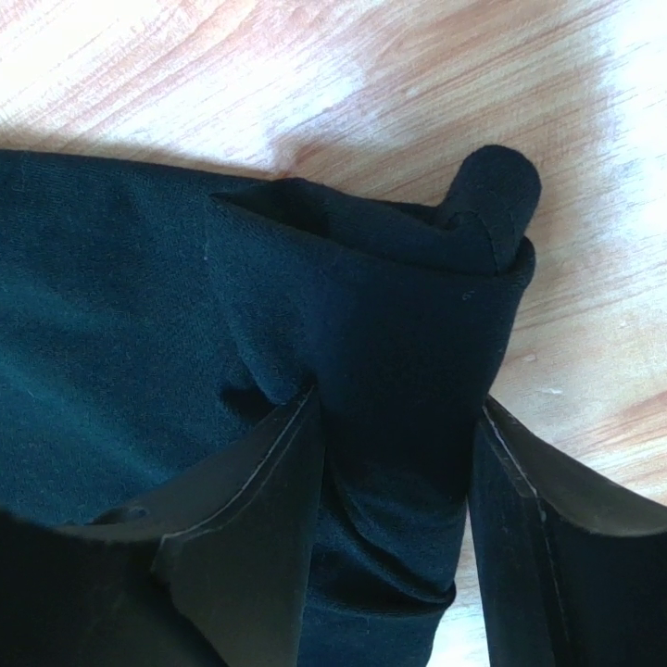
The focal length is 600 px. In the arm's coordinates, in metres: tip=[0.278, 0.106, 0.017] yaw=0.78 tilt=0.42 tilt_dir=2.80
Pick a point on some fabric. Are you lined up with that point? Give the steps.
Fabric: pixel (80, 308)
Going straight down, the gripper lands at: (393, 399)
Offset right in the image ≈ -0.080 m
Offset up in the image ≈ 0.020 m
Image right, in the arm's axes = (cos(yaw), sin(yaw)) = (cos(0.78), sin(0.78)) = (0.711, 0.703)
Image up, in the arm's axes = (-sin(yaw), cos(yaw)) = (-0.703, 0.711)
Move = offset right · image right + offset up · image up = -0.080 · (0.711, 0.703) + 0.020 · (-0.703, 0.711) = (-0.071, -0.042) m
New position = tip + move = (0.278, 0.106) + (-0.071, -0.042) = (0.207, 0.064) m
Length of the move = √((-0.071)² + (-0.042)²) = 0.082 m
Lined up (within 0.02 m)? 0.082 ≥ 0.02, so no
